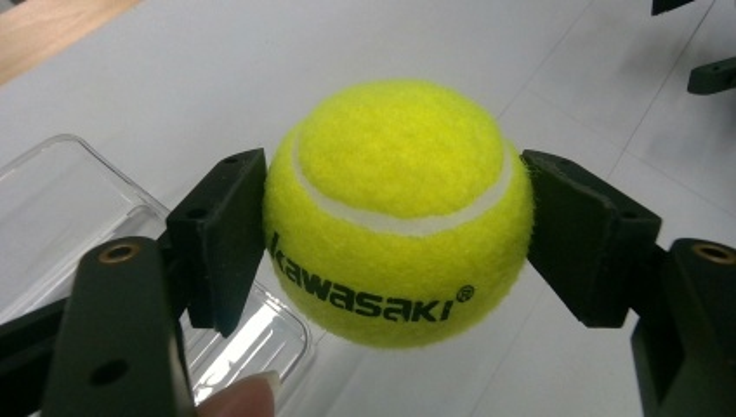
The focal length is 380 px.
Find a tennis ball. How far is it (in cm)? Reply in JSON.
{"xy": [396, 202], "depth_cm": 8.1}
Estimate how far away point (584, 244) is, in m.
0.083
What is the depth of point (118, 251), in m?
0.075
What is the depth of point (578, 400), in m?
0.216
